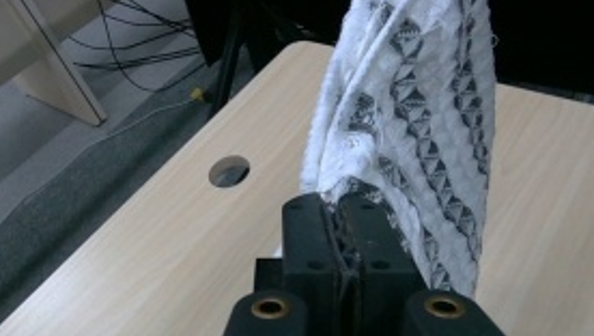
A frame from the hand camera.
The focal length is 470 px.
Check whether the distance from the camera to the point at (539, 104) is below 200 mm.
no
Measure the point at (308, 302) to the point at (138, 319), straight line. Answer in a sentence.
The estimated distance from the point at (138, 319) to the point at (308, 302) is 395 mm.
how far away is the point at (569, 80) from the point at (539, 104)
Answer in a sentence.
Going straight from the point at (539, 104) to the point at (569, 80) covers 773 mm.
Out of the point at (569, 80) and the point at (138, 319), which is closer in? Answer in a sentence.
Comparing how far the point at (569, 80) and the point at (138, 319) are from the camera, the nearer is the point at (138, 319).
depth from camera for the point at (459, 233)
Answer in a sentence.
The distance from the camera to the point at (459, 233) comes out to 183 mm.
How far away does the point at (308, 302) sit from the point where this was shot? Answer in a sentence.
The point at (308, 302) sits 78 mm from the camera.
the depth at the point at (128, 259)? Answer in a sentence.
The z-distance from the camera to the point at (128, 259) is 476 mm.
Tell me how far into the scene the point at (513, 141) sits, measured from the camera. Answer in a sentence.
The range from the camera to the point at (513, 141) is 486 mm.
